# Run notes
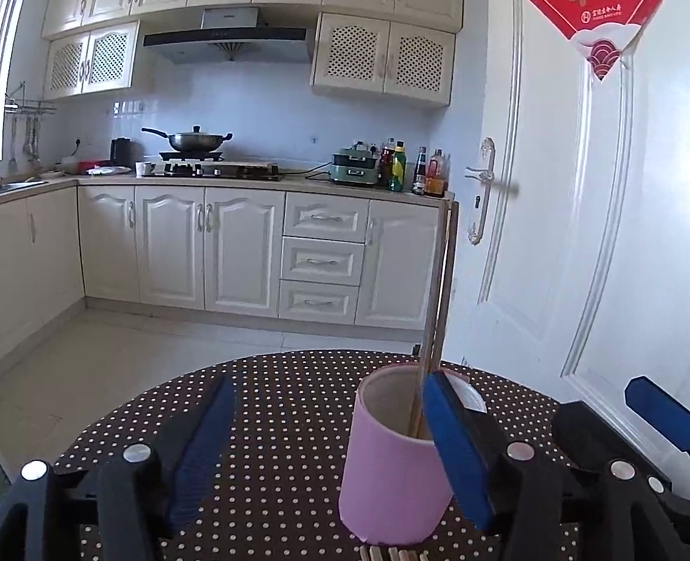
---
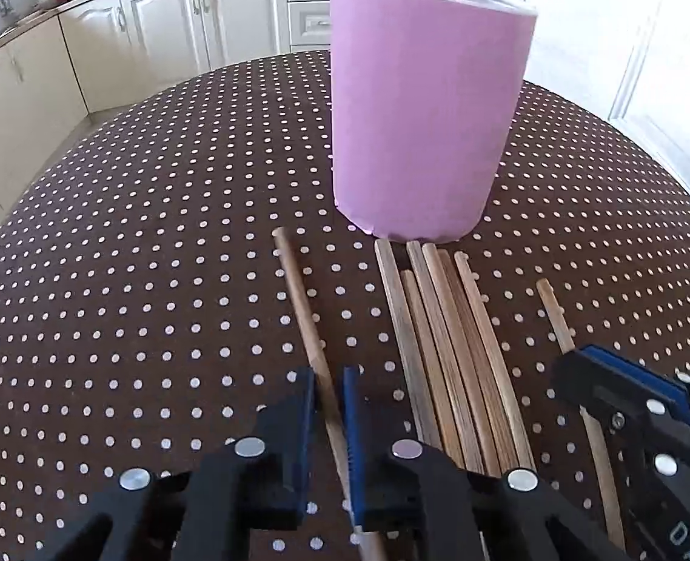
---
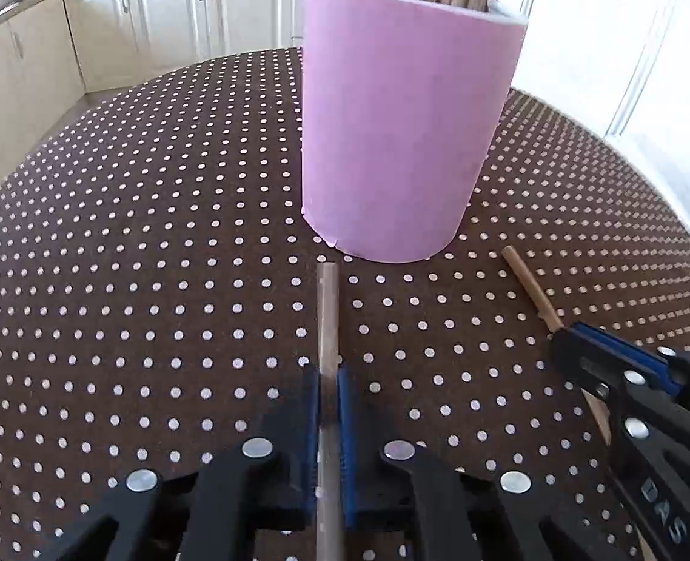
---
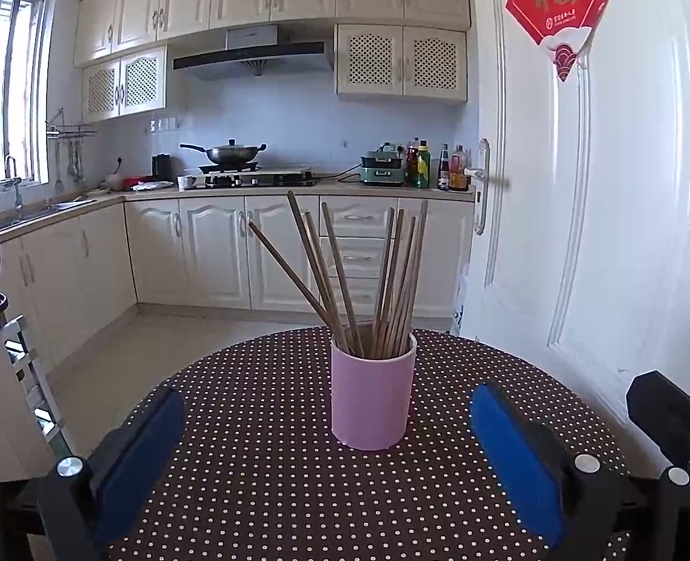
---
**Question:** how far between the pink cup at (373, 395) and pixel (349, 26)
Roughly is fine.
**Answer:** roughly 211cm

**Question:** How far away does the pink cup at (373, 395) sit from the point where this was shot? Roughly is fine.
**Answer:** roughly 32cm

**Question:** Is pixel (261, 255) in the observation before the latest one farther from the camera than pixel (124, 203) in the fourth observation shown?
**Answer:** no

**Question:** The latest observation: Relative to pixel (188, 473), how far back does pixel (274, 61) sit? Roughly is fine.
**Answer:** roughly 154cm

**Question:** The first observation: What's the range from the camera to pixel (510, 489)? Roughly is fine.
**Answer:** roughly 7cm

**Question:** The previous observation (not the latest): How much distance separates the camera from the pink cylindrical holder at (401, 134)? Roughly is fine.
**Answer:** roughly 12cm

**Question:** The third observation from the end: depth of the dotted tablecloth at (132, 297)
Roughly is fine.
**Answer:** roughly 15cm

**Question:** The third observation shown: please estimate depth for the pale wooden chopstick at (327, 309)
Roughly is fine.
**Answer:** roughly 14cm

